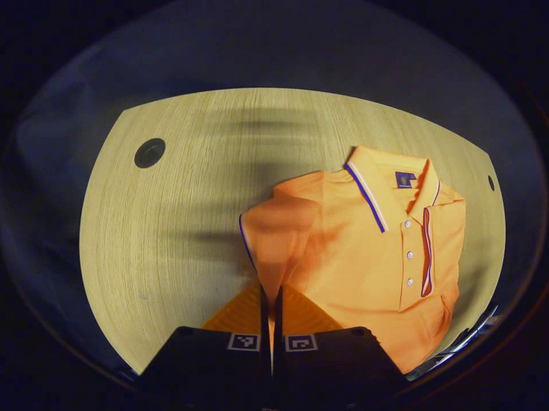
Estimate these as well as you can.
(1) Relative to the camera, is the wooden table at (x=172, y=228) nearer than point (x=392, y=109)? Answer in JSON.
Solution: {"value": true}
